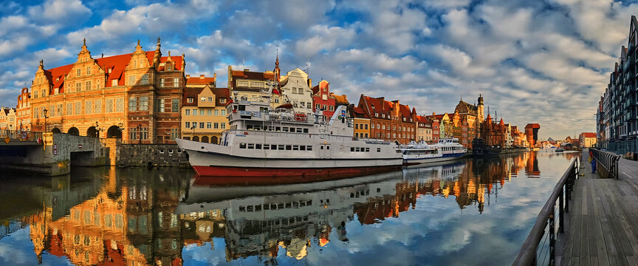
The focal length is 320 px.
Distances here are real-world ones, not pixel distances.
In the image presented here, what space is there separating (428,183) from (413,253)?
19930 mm

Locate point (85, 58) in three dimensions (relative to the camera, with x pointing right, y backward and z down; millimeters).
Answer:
(-37382, -50406, -11870)

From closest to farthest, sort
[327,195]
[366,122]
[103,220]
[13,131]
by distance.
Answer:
[103,220]
[327,195]
[13,131]
[366,122]

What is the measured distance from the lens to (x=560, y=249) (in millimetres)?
6527

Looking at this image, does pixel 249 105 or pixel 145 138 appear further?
pixel 145 138

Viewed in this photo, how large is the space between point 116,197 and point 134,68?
33186 millimetres

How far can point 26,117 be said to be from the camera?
65438 mm

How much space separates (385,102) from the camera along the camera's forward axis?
2958 inches

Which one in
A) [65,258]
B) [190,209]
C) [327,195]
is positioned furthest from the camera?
[327,195]

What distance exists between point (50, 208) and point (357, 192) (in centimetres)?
1922

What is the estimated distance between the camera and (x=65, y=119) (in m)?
51.8

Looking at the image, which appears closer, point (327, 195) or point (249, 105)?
point (327, 195)

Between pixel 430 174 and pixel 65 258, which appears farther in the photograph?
pixel 430 174

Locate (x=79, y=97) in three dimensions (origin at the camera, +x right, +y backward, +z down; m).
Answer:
(-38.49, -50.62, -5.63)

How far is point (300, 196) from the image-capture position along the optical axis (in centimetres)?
2244

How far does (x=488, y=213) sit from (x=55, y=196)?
88.7ft

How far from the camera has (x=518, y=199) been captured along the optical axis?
2050 centimetres

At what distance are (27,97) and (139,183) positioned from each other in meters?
64.8

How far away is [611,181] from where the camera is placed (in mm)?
15562

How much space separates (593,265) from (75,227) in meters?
17.7

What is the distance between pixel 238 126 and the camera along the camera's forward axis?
31.8 meters

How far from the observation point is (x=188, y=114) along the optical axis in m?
47.2

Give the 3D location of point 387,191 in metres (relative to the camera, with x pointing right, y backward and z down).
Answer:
(5.41, -24.97, 4.59)
